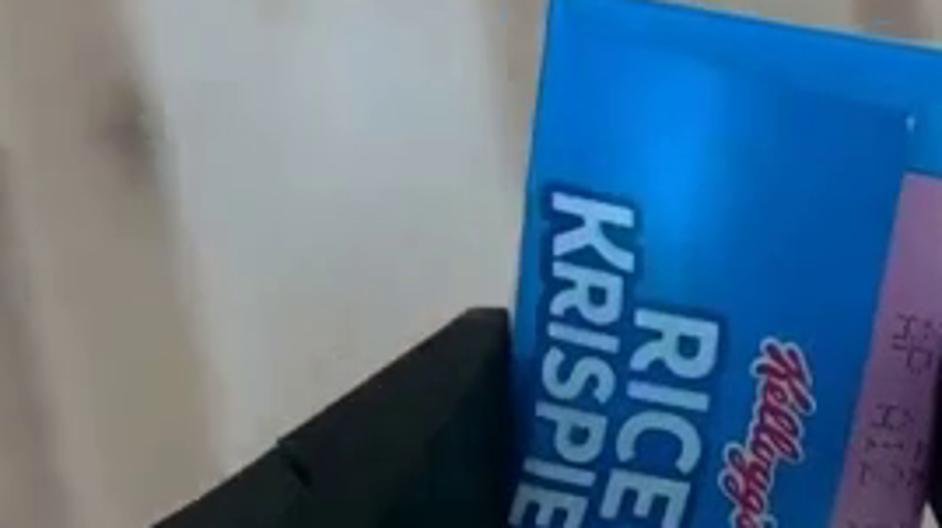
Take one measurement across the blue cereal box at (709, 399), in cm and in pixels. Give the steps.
Actual span ≈ 3.5 cm
Edge pixels: (511, 376), (928, 426)
Apparent span = √((928 - 511)² + (426 - 376)²) = 420 px
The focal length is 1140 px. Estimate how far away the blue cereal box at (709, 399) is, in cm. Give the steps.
Distance from the camera = focal length · actual span / apparent span = 1140 · 3.5 / 420 = 9.5 cm
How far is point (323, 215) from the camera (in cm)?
29.0
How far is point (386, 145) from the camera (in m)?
0.288
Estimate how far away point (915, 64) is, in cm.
9.3
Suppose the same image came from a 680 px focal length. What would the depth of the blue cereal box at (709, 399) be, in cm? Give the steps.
Distance from the camera = focal length · actual span / apparent span = 680 · 3.5 / 420 = 5.7 cm
